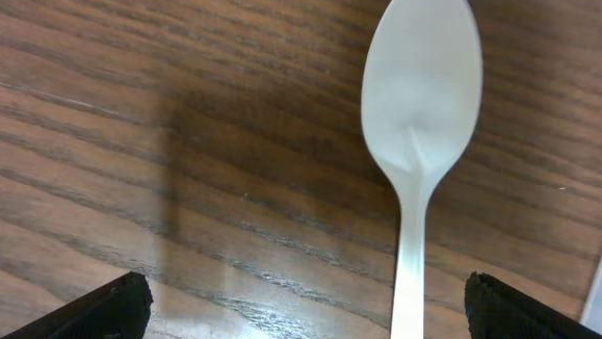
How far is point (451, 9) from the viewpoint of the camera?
99 millimetres

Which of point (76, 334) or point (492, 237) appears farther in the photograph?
point (492, 237)

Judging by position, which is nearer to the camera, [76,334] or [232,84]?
[76,334]

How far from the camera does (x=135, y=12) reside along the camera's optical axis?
111 millimetres

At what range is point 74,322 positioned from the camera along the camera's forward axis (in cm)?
6.7

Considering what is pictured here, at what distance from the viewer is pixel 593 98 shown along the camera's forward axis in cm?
11.7

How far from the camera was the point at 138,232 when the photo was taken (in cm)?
11.7

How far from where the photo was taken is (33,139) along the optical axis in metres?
0.114

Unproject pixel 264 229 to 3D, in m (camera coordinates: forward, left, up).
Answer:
(0.118, 0.013, -0.021)

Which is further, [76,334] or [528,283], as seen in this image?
[528,283]

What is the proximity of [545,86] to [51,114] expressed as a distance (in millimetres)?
170

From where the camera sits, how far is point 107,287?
8.2cm

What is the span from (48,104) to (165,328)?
87 mm

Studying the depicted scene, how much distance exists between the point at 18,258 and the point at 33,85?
2.35 inches

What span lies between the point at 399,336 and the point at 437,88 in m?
0.088

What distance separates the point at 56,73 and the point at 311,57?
0.085m

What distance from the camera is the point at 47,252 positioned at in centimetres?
11.7

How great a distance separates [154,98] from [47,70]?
0.036 m

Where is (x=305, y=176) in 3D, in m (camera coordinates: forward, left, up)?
(0.117, -0.001, -0.002)

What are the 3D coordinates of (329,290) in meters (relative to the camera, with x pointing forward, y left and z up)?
(0.120, -0.010, -0.043)

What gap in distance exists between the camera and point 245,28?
113mm
